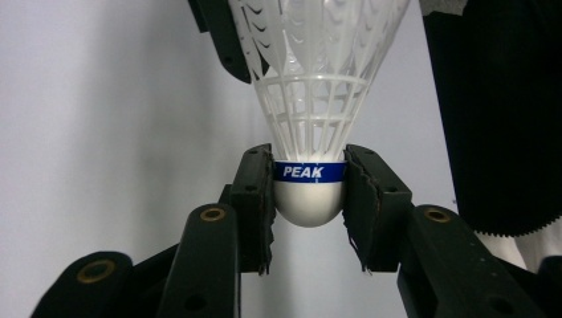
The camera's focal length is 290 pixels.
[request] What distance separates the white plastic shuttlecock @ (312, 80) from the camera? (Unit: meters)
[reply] Approx. 0.073 m
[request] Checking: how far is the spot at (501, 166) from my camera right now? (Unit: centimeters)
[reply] Approx. 19.4 cm
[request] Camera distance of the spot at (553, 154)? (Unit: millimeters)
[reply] Approx. 160 mm
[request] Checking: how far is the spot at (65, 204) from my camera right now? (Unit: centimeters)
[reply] Approx. 19.5 cm
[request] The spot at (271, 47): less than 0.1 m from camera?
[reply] Yep
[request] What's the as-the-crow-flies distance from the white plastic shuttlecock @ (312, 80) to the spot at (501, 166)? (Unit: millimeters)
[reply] Approx. 189 mm
